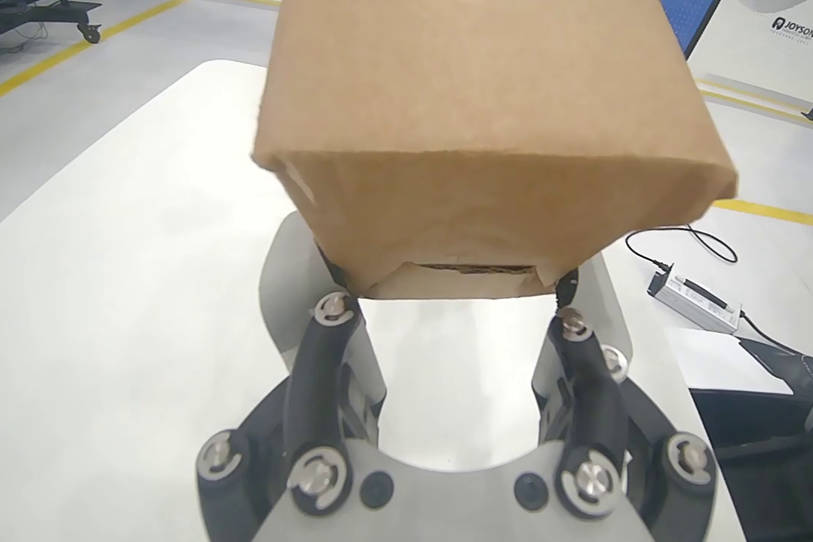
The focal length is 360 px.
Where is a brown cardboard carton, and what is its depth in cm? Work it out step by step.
Location: (480, 103)
Opposite edges: (266, 80), (712, 124)
Apparent span = sqrt((712 - 266)^2 + (124 - 80)^2) = 448 px
Physical span ≈ 7.6 cm
Depth = focal length * physical span / apparent span = 360 * 7.6 / 448 = 6.1 cm
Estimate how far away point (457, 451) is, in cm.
23.2
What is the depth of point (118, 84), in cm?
151.2
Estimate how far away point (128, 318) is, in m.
0.244
